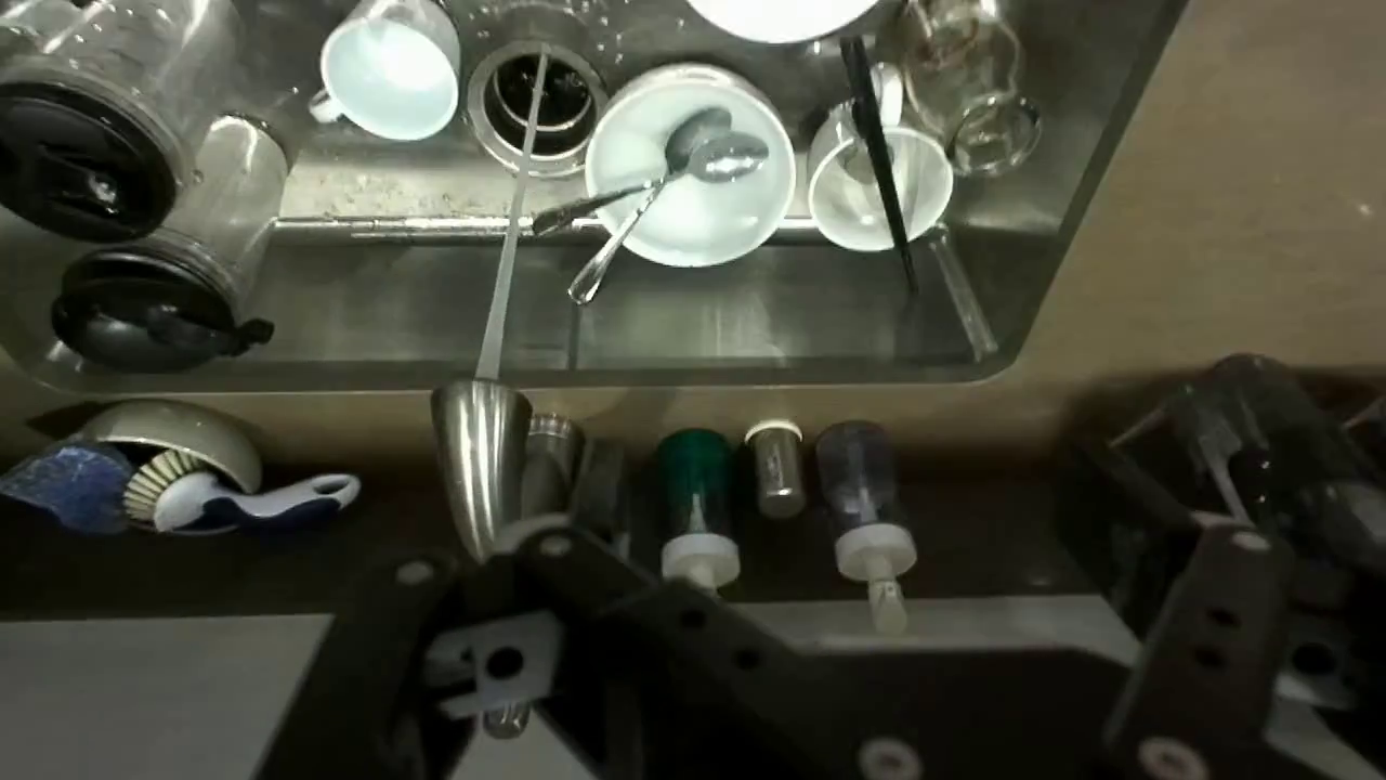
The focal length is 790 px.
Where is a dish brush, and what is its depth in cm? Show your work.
Position in the image: (170, 464)
Edge pixels: (129, 515), (187, 454)
Size in pixels = sqrt((187 - 129)^2 + (515 - 454)^2) = 84 px
Actual size: about 6.2 cm
Depth = focal length * actual size / size in pixels = 790 * 6.2 / 84 = 58.3 cm
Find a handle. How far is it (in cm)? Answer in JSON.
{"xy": [556, 218], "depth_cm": 65.6}
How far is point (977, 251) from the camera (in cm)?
63.5
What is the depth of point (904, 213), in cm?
61.6
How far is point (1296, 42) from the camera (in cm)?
41.8
